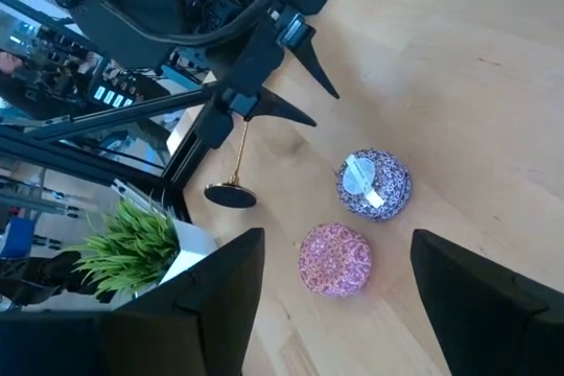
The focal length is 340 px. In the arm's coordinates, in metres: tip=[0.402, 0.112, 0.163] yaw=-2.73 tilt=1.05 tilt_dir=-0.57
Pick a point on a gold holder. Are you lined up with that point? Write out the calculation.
Gold holder: at (229, 194)
Where the gripper would land if lowered straight down: (510, 296)
Gap right in the image ≈ -0.273 m
Gap up in the image ≈ 0.140 m
Image right, in the arm's axes = (cos(yaw), sin(yaw)) = (cos(-2.73), sin(-2.73)) = (-0.916, -0.400)
Image up, in the arm's axes = (-sin(yaw), cos(yaw)) = (0.400, -0.916)
Move = gap right × image right + gap up × image up = -0.273 × (-0.916, -0.400) + 0.140 × (0.400, -0.916) = (0.306, -0.019) m
New position = tip + move = (0.402, 0.112) + (0.306, -0.019) = (0.708, 0.093) m
Length of the move = √(0.306² + (-0.019)²) = 0.307 m
Lined up (within 0.02 m)? 0.307 ≥ 0.02, so no
